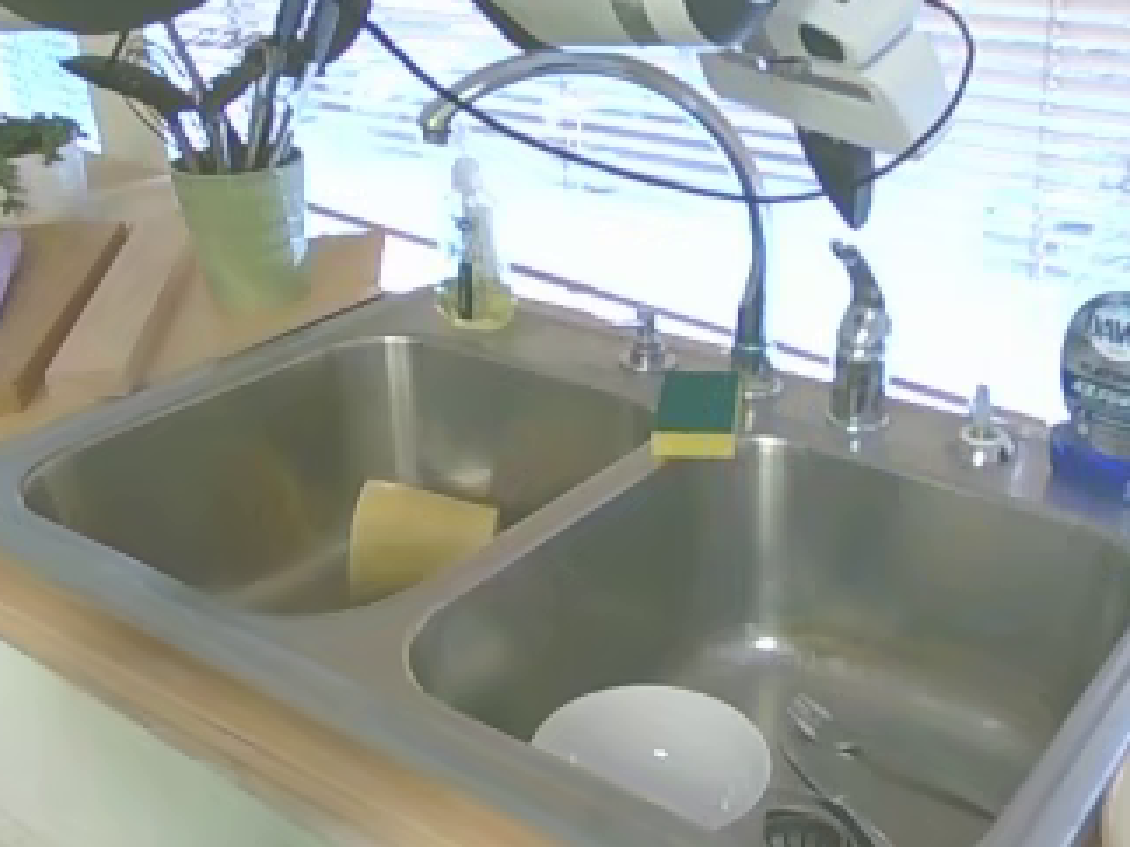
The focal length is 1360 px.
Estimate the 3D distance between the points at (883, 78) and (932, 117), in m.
0.046
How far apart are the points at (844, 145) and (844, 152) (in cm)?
0.6
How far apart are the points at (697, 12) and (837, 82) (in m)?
0.162
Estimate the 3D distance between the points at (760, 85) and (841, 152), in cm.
7.0
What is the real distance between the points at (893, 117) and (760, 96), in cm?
13.5
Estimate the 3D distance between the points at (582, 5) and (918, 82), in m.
0.208
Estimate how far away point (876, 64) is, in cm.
79.9
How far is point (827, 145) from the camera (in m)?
0.913
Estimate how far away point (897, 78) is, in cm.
80.1
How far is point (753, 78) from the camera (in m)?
0.909
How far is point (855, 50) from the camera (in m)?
0.782
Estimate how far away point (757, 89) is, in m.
0.915
